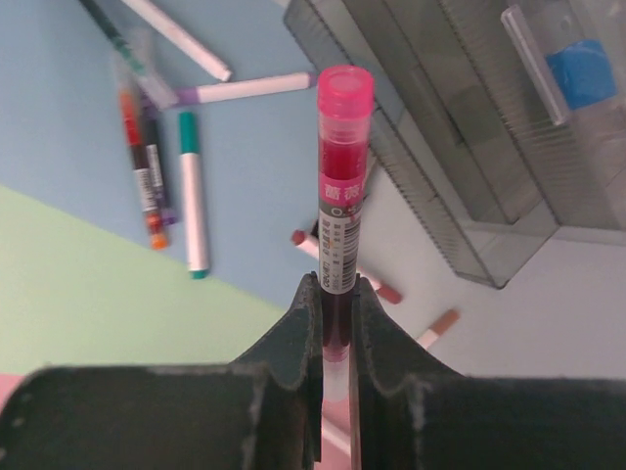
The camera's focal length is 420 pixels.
Operator: Tell me the distance from the viewpoint to point (499, 311). Measure in cm. No need to be exact. Write numbers in words.
Robot: Forty-two centimetres.
Operator: Along the viewing direction, how far away is point (201, 151)? Measure in cm. No need to be exact. Write numbers in words.
Robot: Thirty-three centimetres.
Operator: Who is nearer to the camera, point (361, 23) or point (2, 185)?
Robot: Point (2, 185).
Operator: What depth does the camera see point (49, 109) at? Measure in cm. No need to be exact. Write numbers in words.
Robot: Thirty centimetres.
Operator: camera to point (285, 238) distance pls
Measure in cm. No need to be exact. Write numbers in words.
Robot: Thirty-four centimetres.
Operator: What's the z-distance of point (14, 240) from the camera? Measure in cm. No need to be exact. Write numbers in words.
Robot: Thirty centimetres.
